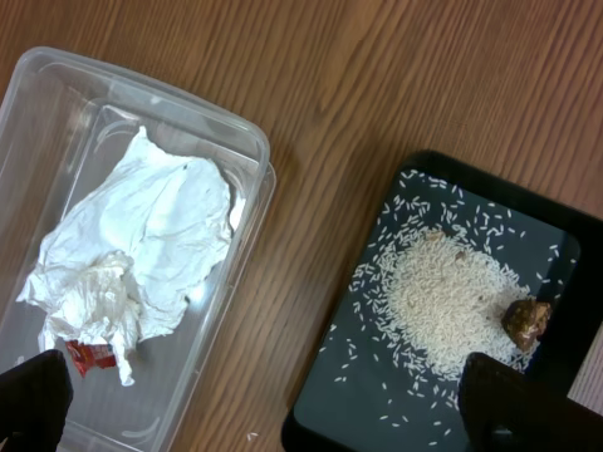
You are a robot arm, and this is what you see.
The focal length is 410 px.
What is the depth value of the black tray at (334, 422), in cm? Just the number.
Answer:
36.4
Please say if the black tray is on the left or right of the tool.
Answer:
right
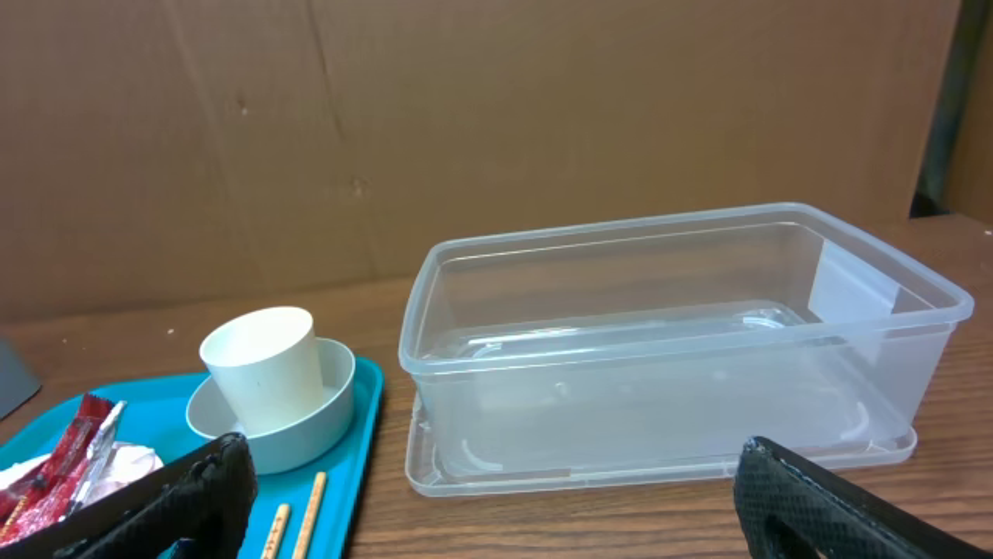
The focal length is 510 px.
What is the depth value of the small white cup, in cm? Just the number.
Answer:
32.5
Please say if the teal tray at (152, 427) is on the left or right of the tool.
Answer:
left
